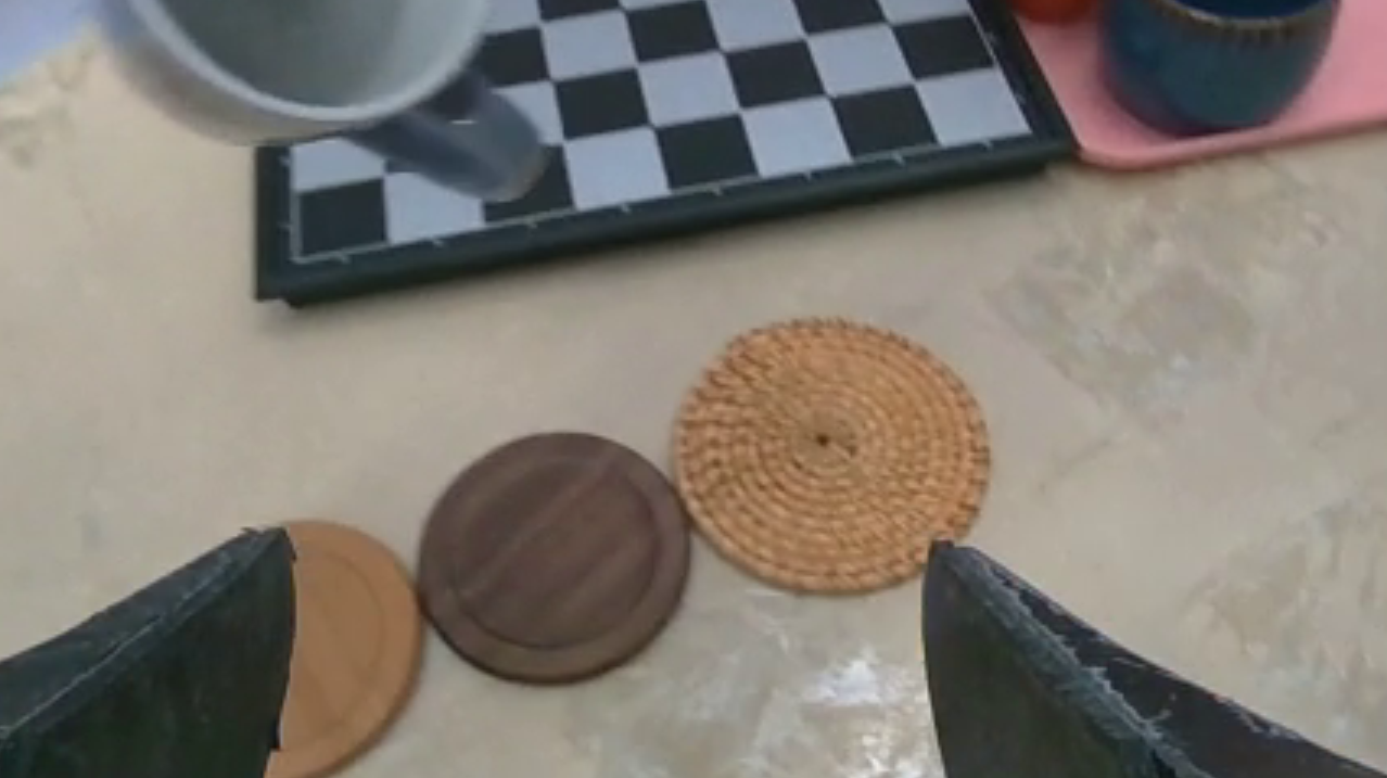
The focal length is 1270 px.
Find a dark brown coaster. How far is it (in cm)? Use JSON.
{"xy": [558, 548], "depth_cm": 41.7}
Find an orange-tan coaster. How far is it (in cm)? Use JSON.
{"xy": [353, 597], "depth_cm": 41.1}
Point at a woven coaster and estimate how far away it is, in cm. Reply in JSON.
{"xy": [831, 444], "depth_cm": 43.5}
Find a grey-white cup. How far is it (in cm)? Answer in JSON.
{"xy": [275, 11], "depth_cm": 26.2}
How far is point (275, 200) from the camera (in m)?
0.49
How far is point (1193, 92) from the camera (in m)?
0.48
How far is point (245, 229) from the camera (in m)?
0.51
